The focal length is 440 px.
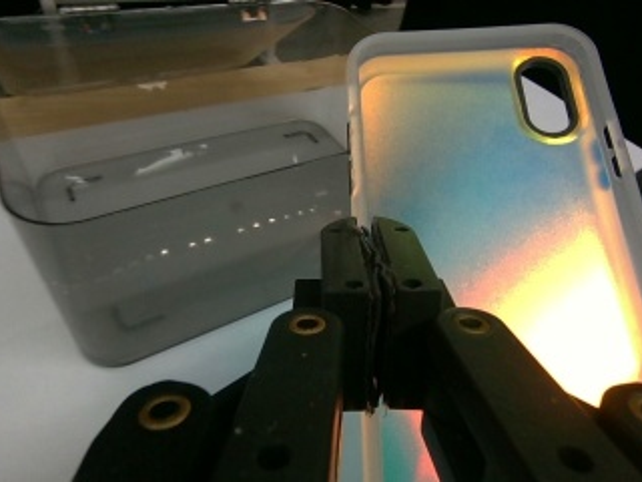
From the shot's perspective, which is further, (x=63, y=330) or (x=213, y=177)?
(x=213, y=177)

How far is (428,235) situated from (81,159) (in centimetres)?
28.3

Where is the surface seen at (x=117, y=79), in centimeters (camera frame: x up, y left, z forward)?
(10.8, 13.5, 28.9)

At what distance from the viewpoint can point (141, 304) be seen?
18.5cm

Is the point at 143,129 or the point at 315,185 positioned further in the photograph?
the point at 143,129

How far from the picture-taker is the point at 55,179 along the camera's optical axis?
29.2cm

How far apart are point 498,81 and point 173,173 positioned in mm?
239

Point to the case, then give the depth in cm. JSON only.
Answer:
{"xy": [500, 201], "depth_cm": 11.6}

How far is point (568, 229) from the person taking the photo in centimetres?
11.0

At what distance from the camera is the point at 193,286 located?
19.6 cm

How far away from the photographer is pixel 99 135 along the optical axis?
0.326m

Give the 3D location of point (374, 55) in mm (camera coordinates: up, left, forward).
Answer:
(59, -17, 139)

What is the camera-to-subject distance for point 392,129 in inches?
5.20

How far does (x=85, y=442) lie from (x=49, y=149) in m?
0.219

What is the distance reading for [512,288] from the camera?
10.5 centimetres

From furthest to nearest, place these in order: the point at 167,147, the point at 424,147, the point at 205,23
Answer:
the point at 167,147
the point at 205,23
the point at 424,147

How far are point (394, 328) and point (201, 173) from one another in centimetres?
26.8

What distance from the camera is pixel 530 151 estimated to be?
0.122 m
